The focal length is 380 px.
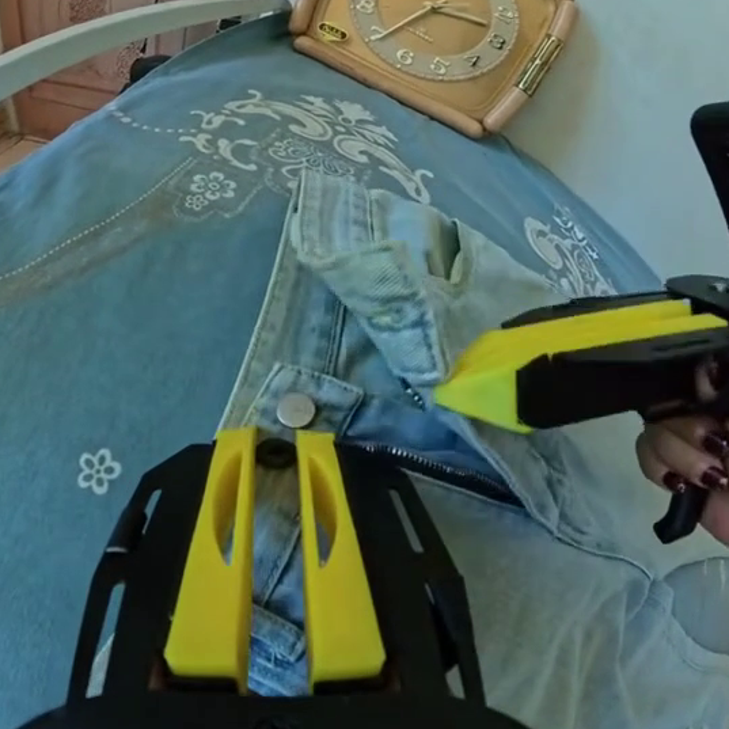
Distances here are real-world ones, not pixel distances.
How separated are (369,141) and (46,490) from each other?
54.2 centimetres

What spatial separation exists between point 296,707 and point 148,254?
0.300 metres

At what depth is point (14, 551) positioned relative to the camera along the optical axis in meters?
0.125

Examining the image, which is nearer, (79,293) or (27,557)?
(27,557)

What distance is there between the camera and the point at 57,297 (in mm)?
208

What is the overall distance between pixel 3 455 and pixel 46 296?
118 mm

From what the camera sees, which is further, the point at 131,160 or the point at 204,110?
the point at 204,110

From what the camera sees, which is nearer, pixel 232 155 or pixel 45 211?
pixel 45 211

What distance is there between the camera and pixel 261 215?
0.329 m

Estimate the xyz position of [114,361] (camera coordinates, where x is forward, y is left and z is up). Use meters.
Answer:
(0.206, 0.155, 0.008)

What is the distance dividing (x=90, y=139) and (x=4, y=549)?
1.300 ft

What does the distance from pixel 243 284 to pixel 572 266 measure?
53.6 cm

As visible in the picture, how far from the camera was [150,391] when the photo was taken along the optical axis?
20.8cm

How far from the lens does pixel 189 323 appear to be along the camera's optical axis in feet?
0.800

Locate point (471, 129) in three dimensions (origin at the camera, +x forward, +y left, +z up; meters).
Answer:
(0.649, -0.214, 0.437)

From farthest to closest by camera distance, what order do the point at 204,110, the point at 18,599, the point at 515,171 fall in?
1. the point at 515,171
2. the point at 204,110
3. the point at 18,599

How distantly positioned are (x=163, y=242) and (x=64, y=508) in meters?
0.212

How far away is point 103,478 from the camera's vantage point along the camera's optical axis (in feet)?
0.559

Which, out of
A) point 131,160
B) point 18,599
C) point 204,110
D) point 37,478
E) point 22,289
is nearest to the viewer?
point 18,599

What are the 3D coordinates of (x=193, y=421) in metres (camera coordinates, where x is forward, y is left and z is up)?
(0.211, 0.102, -0.032)

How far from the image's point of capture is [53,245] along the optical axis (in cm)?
22.6

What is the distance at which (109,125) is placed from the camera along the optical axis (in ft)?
1.052

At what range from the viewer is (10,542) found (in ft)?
0.414
